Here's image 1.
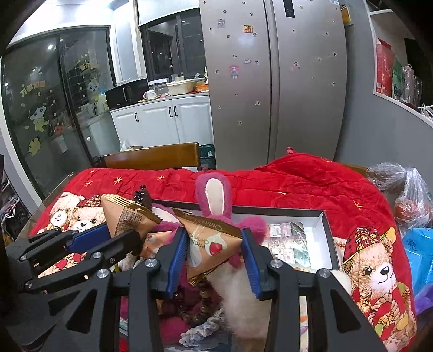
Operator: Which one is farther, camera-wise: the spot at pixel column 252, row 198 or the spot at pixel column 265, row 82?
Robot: the spot at pixel column 265, row 82
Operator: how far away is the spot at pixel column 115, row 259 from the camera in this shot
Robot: roughly 9.9 centimetres
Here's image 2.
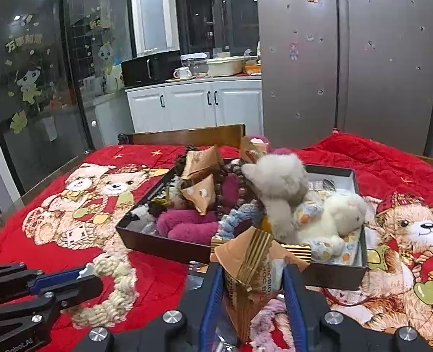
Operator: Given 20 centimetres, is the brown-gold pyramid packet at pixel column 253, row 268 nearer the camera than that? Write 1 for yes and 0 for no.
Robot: 1
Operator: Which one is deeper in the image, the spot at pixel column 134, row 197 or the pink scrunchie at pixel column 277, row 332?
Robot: the spot at pixel column 134, row 197
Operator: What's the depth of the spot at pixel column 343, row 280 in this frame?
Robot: roughly 21.3 centimetres
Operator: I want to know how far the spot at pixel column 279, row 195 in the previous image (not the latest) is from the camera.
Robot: roughly 29.1 centimetres
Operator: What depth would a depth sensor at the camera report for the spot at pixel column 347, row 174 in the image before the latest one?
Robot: roughly 29.1 centimetres
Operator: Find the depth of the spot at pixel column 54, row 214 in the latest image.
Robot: roughly 43.5 centimetres
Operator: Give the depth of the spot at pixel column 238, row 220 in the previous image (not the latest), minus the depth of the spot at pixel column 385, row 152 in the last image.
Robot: -19.9 centimetres
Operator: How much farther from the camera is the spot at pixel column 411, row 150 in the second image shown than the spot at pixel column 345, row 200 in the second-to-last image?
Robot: 74.2 centimetres
